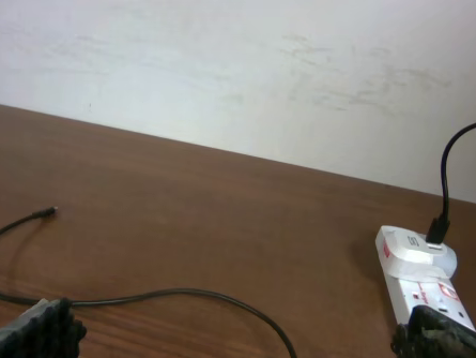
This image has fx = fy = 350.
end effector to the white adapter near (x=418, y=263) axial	21.1 centimeters
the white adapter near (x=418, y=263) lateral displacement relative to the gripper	right 17.3 centimeters
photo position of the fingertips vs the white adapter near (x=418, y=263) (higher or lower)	lower
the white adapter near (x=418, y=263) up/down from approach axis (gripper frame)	down 13.5 centimeters
